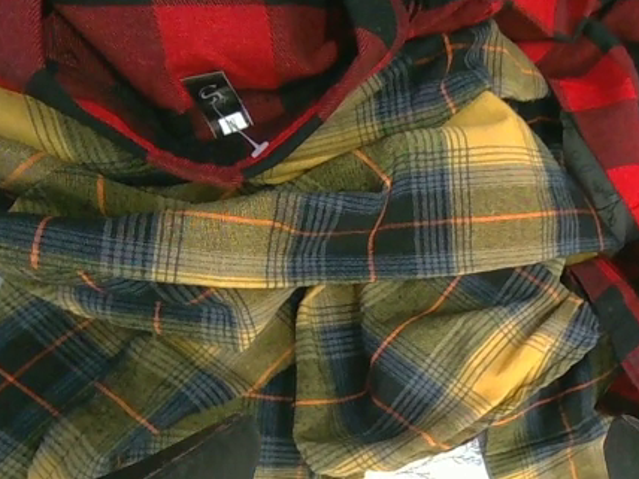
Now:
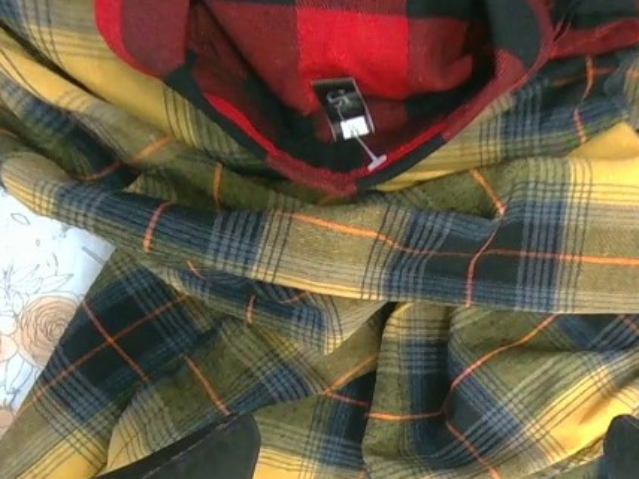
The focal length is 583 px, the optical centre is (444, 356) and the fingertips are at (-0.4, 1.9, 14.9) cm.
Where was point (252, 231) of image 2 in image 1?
[145, 232]
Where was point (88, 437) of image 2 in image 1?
out of view
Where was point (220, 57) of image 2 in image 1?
[83, 64]
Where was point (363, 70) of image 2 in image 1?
[231, 63]
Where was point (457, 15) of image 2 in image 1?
[314, 2]
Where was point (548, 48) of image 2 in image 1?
[405, 27]
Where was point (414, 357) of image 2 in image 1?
[330, 343]
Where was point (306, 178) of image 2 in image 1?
[192, 173]
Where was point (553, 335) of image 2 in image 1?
[459, 298]
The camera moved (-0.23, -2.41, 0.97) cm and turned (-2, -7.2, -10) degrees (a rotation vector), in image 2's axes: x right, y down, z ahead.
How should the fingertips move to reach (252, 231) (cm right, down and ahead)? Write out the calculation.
In image 1: (145, 232)
Lens distortion: small
Corrected for the turn = (145, 232) rotated by (2, 7.2, 10) degrees = (256, 176)
Shift in y = 176 − 231 = -55 px
Pixels from centre = 176 − 356 = -180 px
Depth = (focal length × move down − pixels from centre × move ahead) ÷ shift = (583 × (-2.41) − (-180) × 0.97) ÷ (-55) = (-1405.03 − (-174.6)) ÷ (-55) = -1230.43 ÷ (-55) = 22.4 cm
Right of the camera = (x − centre x) × depth ÷ focal length = (252 − 444) × 22.4 ÷ 583 = -7.4 cm
Down from the camera = (y − centre y) × depth ÷ focal length = (231 − 356) × 22.4 ÷ 583 = -4.8 cm
Offset = (right, down, depth) − fingertips = (-7.4, -4.8, 22.4) − (-0.4, 1.9, 14.9) = (-7.0, -6.7, 7.5) cm
Between the fingers? no
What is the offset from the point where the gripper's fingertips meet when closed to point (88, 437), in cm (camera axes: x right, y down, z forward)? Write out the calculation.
In image 1: out of view, so can't triangulate
Depth ≈ 28.7 cm
Right of the camera ≈ -17.7 cm
Down from the camera ≈ 4.1 cm
Offset = (right, down, depth) − fingertips = (-17.7, 4.1, 28.7) − (-0.4, 1.9, 14.9) = (-17.3, 2.2, 13.8) cm
Between the fingers? no
